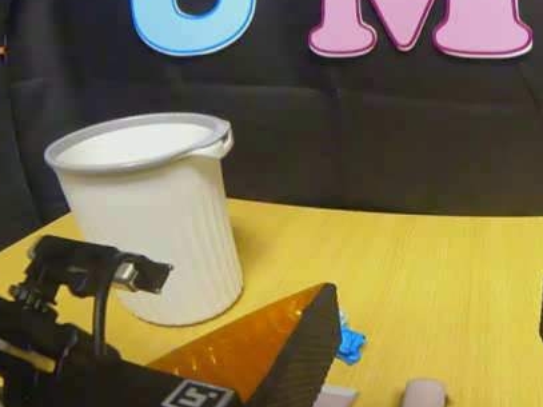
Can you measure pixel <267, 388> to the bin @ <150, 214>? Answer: Around 366mm.
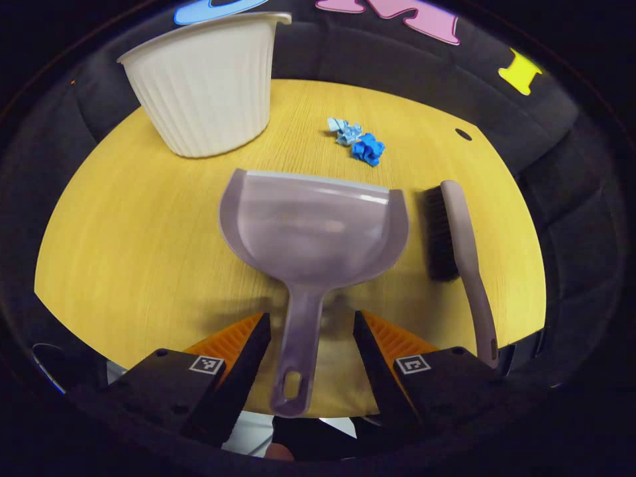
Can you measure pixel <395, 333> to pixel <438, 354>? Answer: Around 33mm.
